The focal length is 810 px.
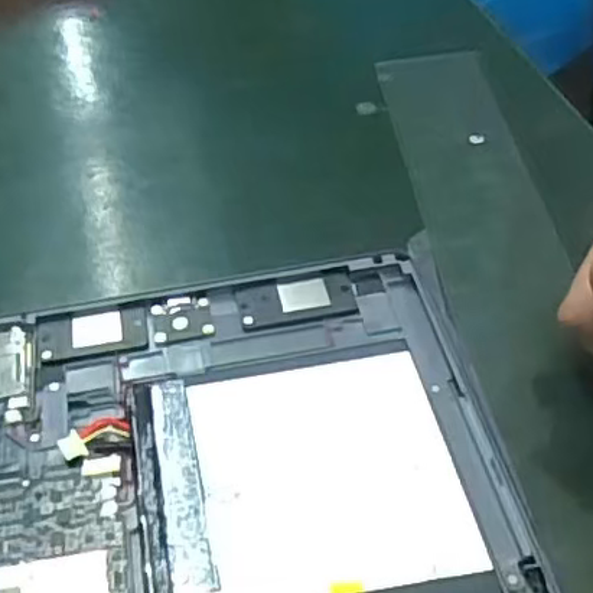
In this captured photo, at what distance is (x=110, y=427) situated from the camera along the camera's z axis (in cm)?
24.7

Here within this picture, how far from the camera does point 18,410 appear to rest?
253mm

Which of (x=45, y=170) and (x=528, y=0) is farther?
(x=528, y=0)

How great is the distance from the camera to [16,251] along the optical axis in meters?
0.337

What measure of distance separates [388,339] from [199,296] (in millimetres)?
67

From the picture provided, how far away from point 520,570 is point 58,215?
23.3 cm

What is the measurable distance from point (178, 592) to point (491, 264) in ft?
0.588

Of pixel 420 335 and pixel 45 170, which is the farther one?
pixel 45 170

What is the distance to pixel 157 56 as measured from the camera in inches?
17.40

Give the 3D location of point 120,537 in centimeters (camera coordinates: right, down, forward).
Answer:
(-5.0, 6.8, 22.5)

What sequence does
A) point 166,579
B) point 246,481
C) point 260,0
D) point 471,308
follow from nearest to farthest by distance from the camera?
1. point 166,579
2. point 246,481
3. point 471,308
4. point 260,0

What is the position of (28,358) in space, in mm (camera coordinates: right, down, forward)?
(-91, 21, 267)

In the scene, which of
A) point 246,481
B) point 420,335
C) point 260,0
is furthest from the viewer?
point 260,0

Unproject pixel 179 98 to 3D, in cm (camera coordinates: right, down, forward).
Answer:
(-6.0, -10.1, 40.9)

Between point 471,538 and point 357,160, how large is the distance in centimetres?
19.7

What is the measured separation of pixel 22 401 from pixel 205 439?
6.2cm

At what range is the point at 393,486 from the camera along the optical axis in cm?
23.5

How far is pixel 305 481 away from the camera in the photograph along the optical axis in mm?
237

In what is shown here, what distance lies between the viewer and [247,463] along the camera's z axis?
0.786 feet

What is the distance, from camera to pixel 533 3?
0.960 meters

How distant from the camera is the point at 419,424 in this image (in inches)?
9.76

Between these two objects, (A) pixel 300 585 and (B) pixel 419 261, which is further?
(B) pixel 419 261

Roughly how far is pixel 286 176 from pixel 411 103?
0.241ft
